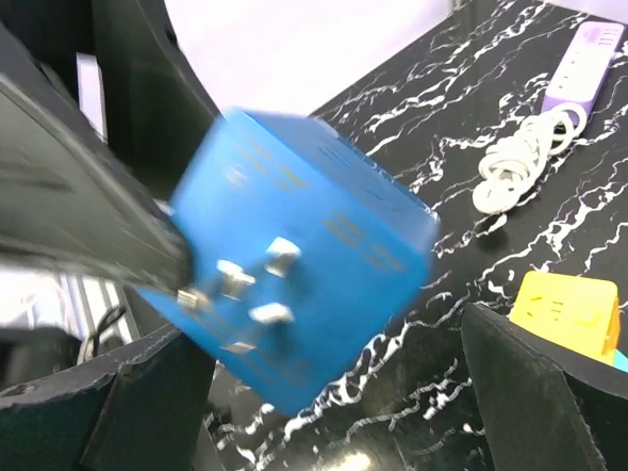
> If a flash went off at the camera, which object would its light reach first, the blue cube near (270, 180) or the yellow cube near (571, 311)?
The blue cube
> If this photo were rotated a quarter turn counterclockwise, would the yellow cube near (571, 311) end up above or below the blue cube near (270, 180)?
Above
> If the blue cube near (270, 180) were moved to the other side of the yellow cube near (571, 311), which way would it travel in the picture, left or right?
Right
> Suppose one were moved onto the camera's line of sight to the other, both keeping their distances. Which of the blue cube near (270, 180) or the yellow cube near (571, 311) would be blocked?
The yellow cube
